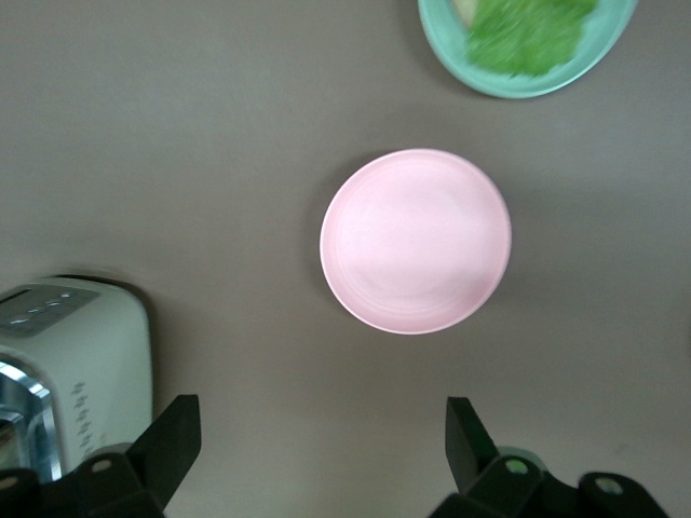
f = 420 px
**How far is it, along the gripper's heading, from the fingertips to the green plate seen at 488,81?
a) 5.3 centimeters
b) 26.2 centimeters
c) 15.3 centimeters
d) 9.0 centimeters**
b) 26.2 centimeters

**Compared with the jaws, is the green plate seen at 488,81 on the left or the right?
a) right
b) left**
a) right

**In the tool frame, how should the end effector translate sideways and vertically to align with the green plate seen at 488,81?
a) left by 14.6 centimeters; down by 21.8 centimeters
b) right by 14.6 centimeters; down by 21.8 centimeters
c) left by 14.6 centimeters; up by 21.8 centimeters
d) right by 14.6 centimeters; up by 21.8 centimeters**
d) right by 14.6 centimeters; up by 21.8 centimeters

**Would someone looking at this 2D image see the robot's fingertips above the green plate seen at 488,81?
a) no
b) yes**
a) no

